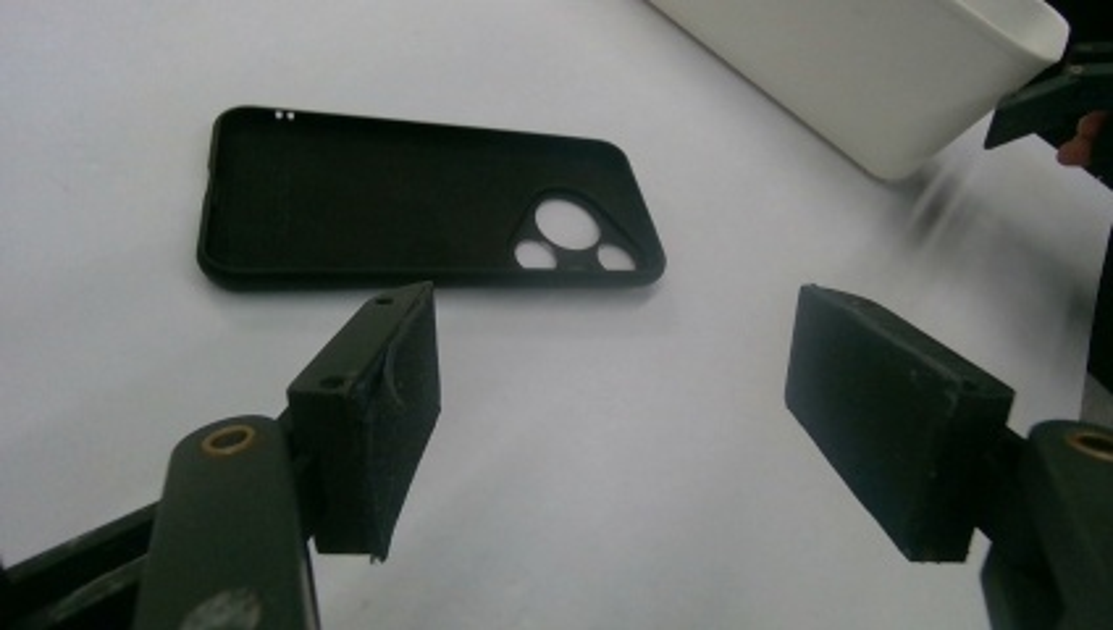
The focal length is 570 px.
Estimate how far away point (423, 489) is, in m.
0.167
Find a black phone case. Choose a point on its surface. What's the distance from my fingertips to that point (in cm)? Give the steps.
Where the fingertips would meet: pixel (607, 325), depth: about 11.2 cm
Black phone case: pixel (374, 203), depth: about 21.3 cm
Ahead = object depth - fingertip depth = 21.3 - 11.2 = 10.1 cm
Right of the fingertips: about -7.8 cm
Down from the fingertips: about -4.4 cm
Straight-line distance = sqrt(ahead^2 + right^2 + down^2) = sqrt(10.1^2 + (-7.8)^2 + (-4.4)^2) = 13.5 cm
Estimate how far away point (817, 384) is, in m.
0.098
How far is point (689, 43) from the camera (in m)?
0.360
